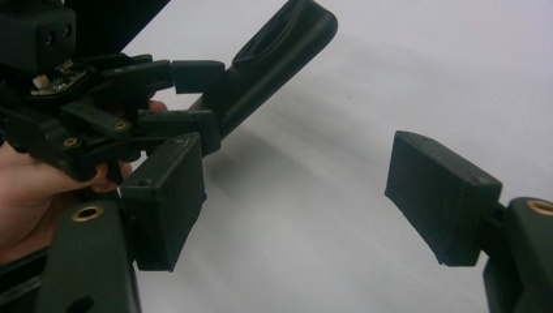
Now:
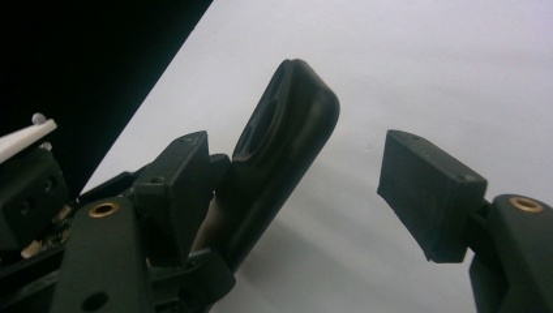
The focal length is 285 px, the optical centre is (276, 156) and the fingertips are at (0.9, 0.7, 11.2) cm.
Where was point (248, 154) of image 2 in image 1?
[251, 55]
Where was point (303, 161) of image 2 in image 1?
[300, 60]
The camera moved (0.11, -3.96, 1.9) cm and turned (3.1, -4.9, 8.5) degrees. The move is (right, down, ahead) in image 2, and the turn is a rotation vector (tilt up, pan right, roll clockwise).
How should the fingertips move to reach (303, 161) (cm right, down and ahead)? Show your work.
Match in image 1: (300, 60)
Lens distortion: small
Without the rotation = (300, 60) rotated by (-3.1, 4.9, -8.5) degrees = (311, 72)
Parallax in y = 72 − 161 = -89 px
Pixels from centre = 72 − 156 = -84 px
Depth = (focal length × move down − pixels from centre × move ahead) / parallax = (285 × (-3.96) − (-84) × 1.9) / (-89) = (-1128.6 − (-159.6)) / (-89) = -969 / (-89) = 10.9 cm
Right of the camera = (x − centre x) × depth / focal length = (303 − 276) × 10.9 / 285 = 1.0 cm
Down from the camera = (y − centre y) × depth / focal length = (161 − 156) × 10.9 / 285 = 0.2 cm
Offset = (right, down, depth) − fingertips = (1.0, 0.2, 10.9) − (0.9, 0.7, 11.2) = (0.1, -0.5, -0.3) cm
Between the fingers? yes
